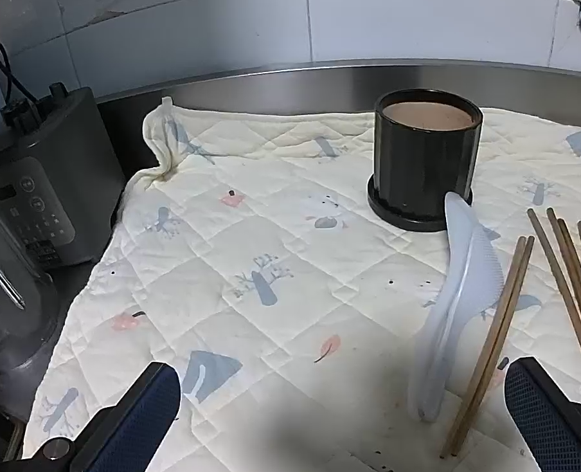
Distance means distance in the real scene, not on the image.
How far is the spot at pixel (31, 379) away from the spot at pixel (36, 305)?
3.0 in
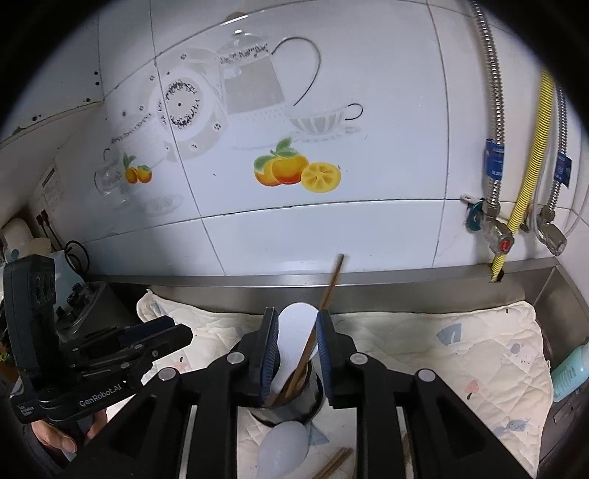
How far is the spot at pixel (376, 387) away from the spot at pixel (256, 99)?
10.3 in
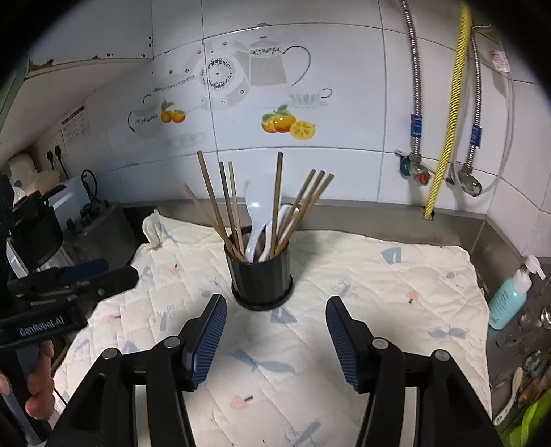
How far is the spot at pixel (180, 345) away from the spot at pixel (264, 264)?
9.3 in
